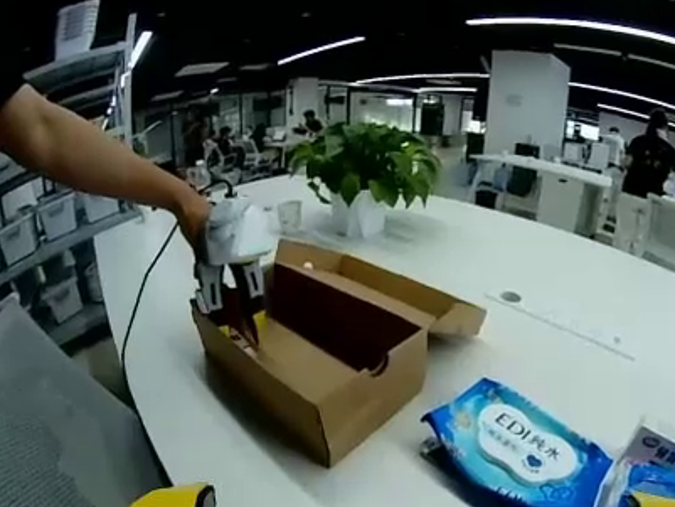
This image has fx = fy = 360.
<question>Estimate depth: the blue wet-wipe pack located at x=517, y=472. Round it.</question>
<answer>about 9 inches</answer>
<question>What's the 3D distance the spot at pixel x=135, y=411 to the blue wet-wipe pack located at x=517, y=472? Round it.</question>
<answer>about 20 inches</answer>
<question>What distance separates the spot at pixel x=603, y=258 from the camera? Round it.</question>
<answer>about 30 inches</answer>
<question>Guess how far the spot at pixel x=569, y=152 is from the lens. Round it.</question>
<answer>about 179 inches</answer>
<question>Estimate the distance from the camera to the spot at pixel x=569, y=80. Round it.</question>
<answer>about 184 inches</answer>
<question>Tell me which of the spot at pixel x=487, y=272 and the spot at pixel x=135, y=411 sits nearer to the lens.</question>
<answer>the spot at pixel x=135, y=411</answer>
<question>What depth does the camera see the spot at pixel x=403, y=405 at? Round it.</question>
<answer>about 14 inches</answer>
